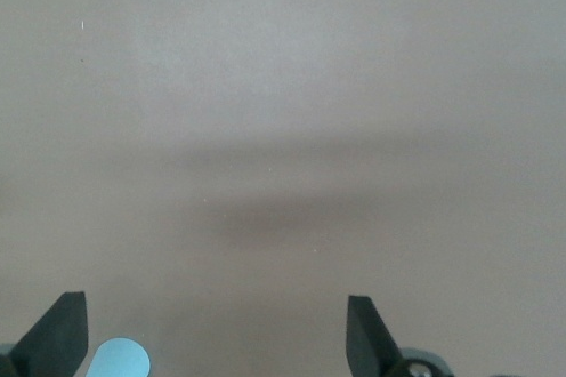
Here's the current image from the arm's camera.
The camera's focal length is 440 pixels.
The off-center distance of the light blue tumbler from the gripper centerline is 15 cm left.
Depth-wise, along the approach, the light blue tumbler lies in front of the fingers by 33 cm.
